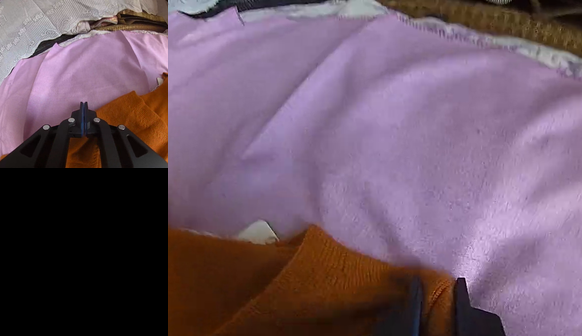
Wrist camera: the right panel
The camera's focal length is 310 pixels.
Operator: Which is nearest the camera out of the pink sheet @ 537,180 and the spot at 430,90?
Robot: The pink sheet @ 537,180.
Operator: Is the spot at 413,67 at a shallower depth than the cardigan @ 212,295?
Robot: Nope.
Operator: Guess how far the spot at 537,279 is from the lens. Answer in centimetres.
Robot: 9 centimetres.
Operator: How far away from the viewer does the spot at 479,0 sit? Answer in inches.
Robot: 13 inches.
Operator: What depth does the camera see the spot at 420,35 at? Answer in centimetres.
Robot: 19 centimetres.
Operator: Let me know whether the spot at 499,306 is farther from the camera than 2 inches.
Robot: Yep.
